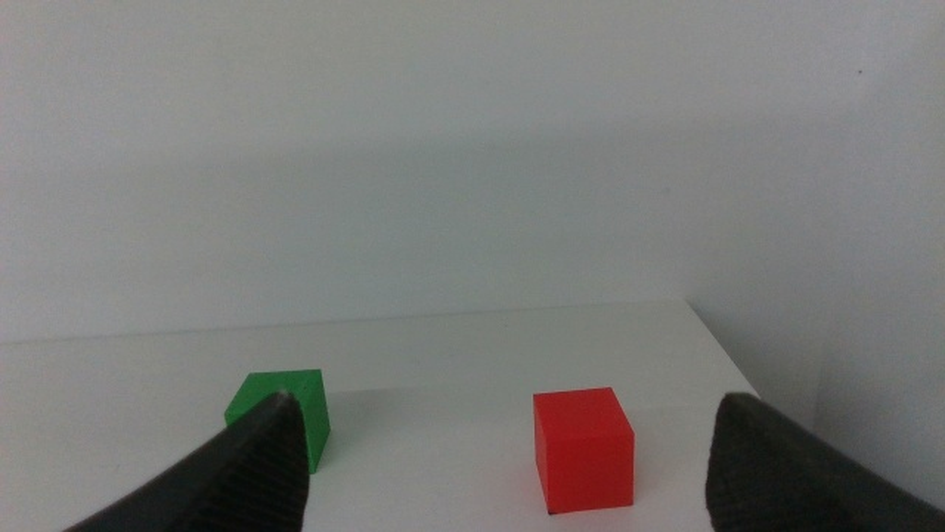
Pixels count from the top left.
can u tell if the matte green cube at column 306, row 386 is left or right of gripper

left

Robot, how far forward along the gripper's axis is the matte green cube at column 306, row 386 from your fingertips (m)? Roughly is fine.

0.28 m

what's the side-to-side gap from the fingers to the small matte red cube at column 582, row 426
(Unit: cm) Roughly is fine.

5 cm to the right

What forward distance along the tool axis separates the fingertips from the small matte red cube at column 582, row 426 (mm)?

224 mm

